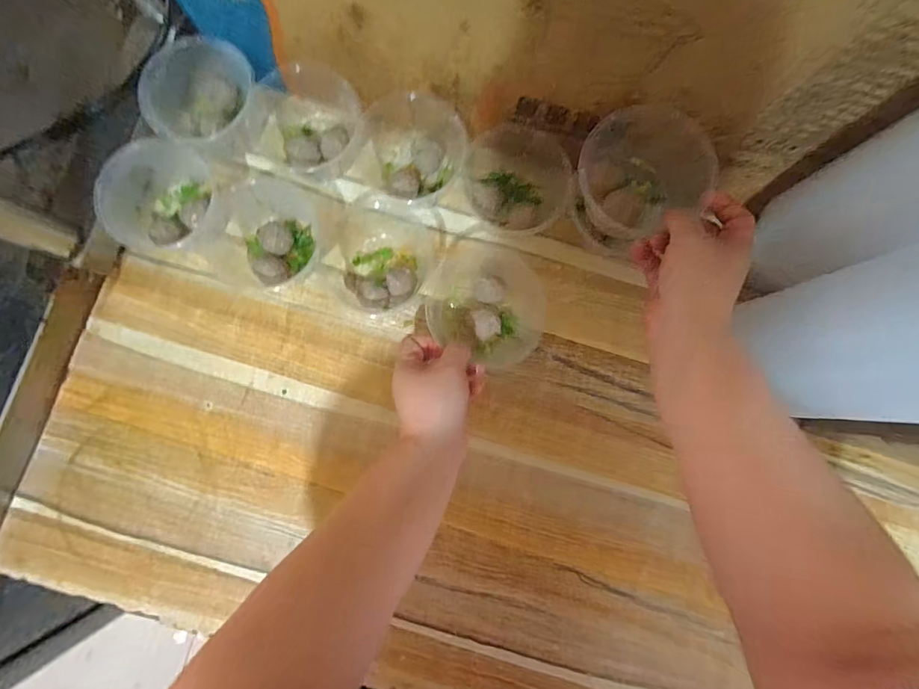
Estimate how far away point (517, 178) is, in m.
0.451
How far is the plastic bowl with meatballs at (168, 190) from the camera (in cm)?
45.5
